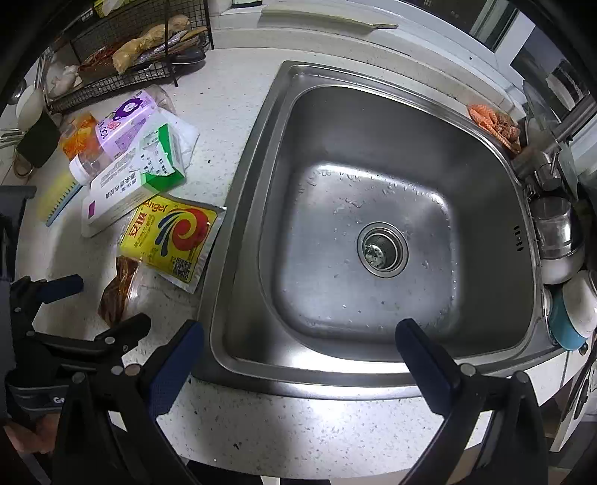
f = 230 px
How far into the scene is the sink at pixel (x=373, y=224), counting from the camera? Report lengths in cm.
I'd say 41.5 cm.
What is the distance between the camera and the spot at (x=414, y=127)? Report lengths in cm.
I'd say 30.3 cm.
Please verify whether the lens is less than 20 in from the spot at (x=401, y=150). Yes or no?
yes
